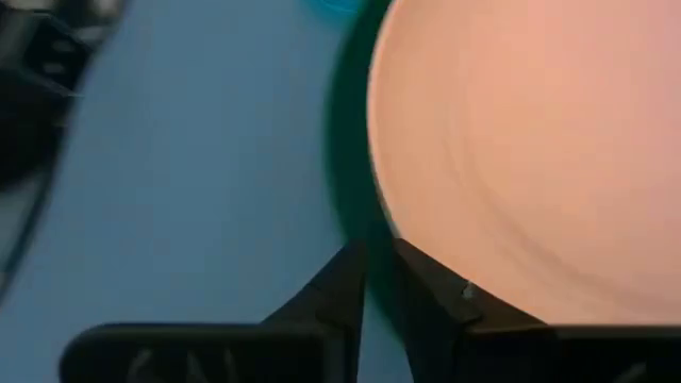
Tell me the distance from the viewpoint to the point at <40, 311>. roughly 9.1 in
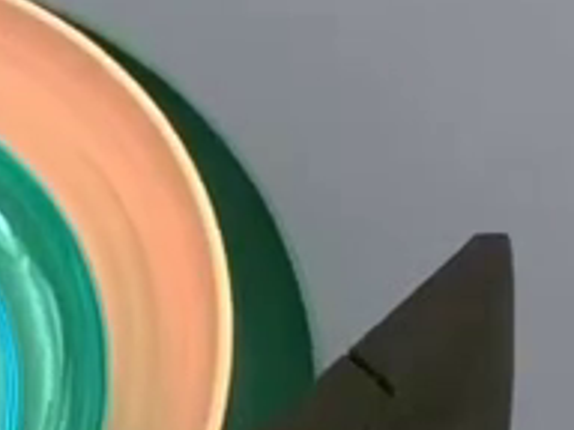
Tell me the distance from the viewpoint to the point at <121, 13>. roughly 14.3 in
